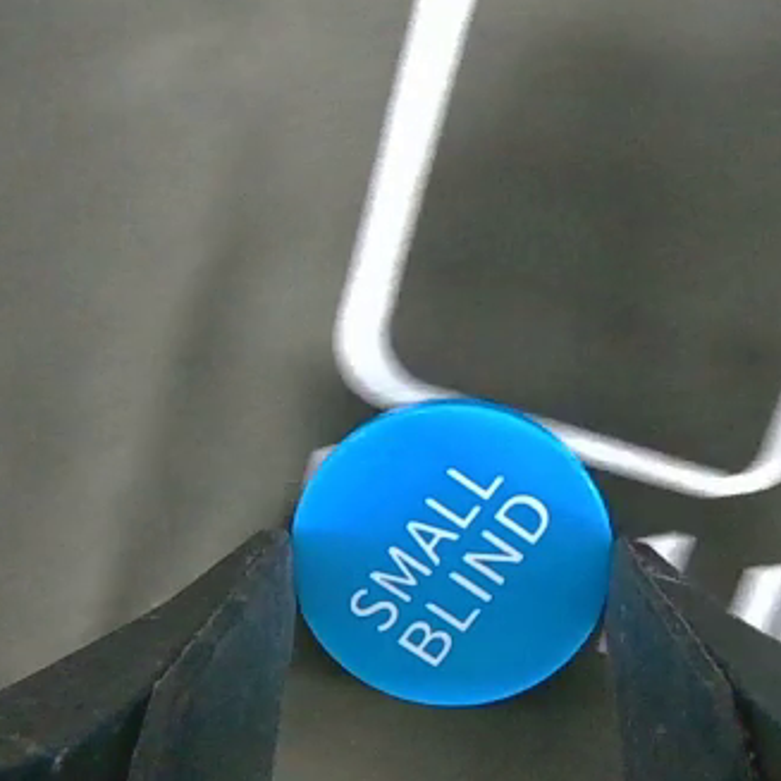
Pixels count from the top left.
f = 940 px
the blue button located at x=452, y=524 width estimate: 46 mm.
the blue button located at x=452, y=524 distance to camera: 136 mm.
